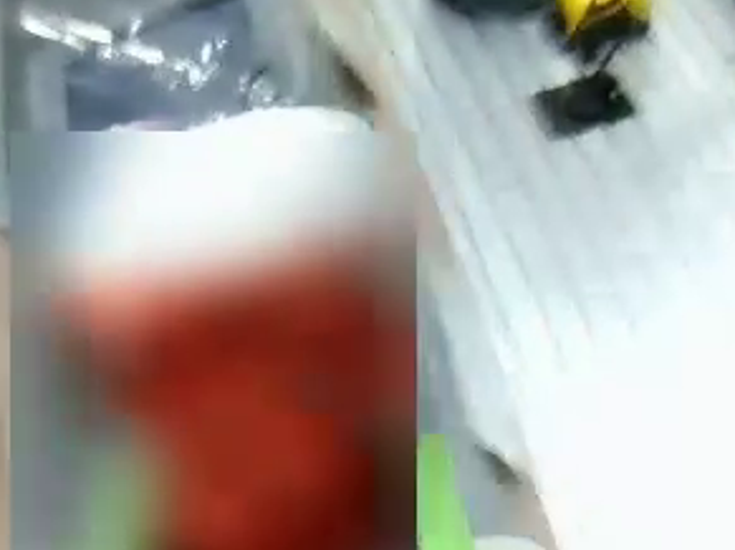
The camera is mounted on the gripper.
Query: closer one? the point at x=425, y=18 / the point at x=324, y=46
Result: The point at x=324, y=46 sits closer.
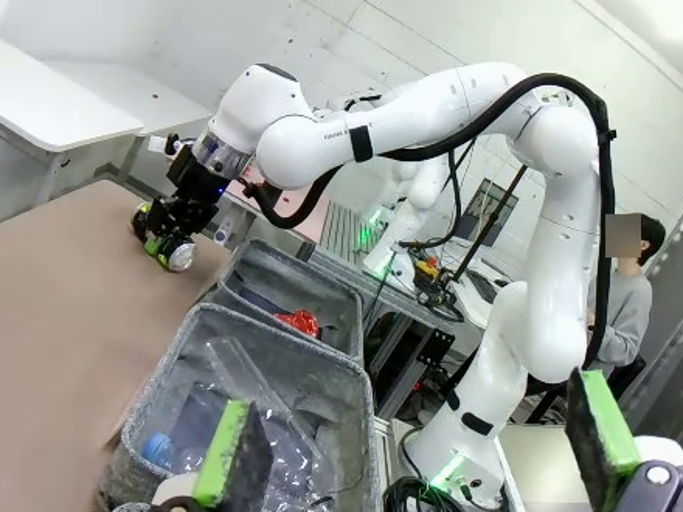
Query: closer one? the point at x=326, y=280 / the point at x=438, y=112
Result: The point at x=438, y=112 sits closer.
